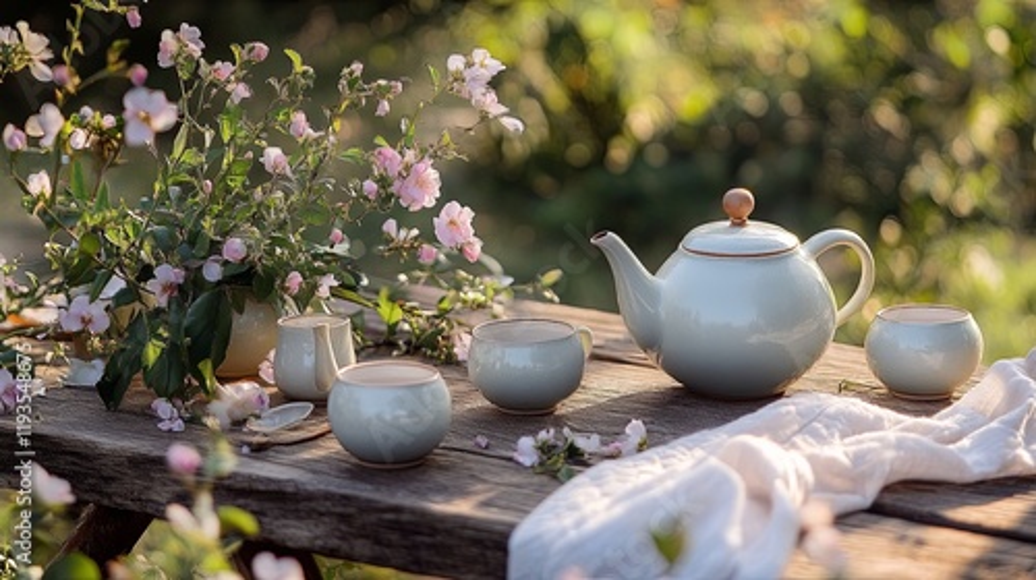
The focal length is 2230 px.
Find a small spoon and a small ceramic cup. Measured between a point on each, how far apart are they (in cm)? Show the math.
Small spoon: at (280, 417), depth ≈ 161.2 cm
Small ceramic cup: at (527, 363), depth ≈ 160.2 cm
Gap in the image plane ≈ 18.2 cm
Depth gap = 161.2 - 160.2 = 1.0 cm
Distance = √(gap in the image plane² + depth gap²) = √(18.2² + 1.0²) = 18.2 cm
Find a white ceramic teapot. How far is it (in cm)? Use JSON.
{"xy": [736, 303], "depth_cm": 162.9}
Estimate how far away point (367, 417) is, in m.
1.492
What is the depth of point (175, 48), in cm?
162.5
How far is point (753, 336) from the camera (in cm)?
162.9
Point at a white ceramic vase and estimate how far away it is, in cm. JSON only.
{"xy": [249, 340], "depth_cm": 170.6}
